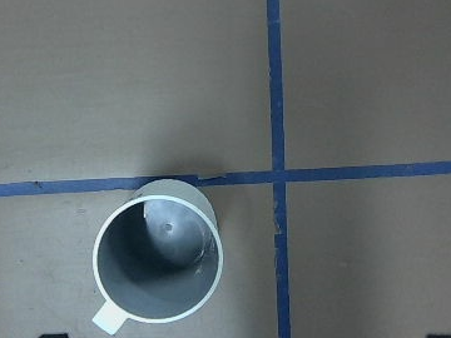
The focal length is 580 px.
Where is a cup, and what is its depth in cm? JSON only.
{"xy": [157, 262], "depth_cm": 46.3}
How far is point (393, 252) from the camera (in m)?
0.461
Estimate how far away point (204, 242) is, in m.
0.461
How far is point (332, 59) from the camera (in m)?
0.451
